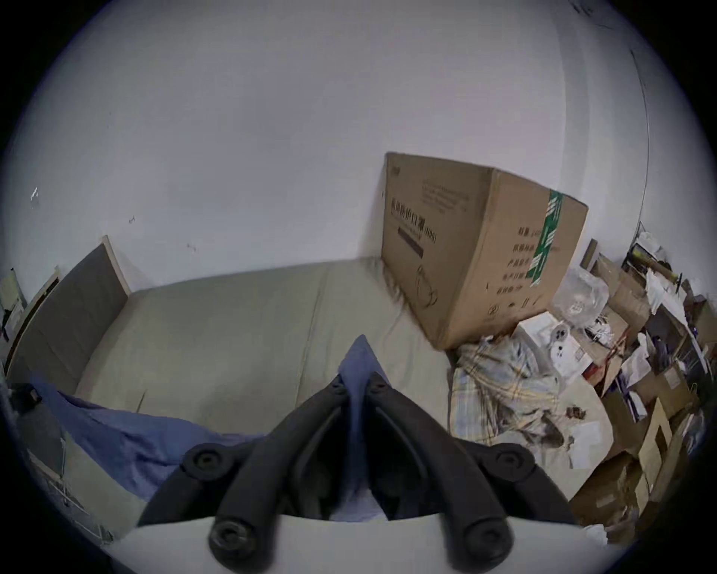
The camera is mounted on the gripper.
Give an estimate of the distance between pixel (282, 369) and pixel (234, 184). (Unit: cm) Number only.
72.9

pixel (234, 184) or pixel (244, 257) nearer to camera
pixel (234, 184)

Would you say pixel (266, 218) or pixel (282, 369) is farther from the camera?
pixel (266, 218)

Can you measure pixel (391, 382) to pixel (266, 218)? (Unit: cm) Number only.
78.4

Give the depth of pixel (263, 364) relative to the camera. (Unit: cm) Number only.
52.2

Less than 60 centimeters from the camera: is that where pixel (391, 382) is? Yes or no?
yes

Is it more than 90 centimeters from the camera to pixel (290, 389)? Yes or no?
no

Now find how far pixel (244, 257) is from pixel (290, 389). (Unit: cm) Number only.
68.1

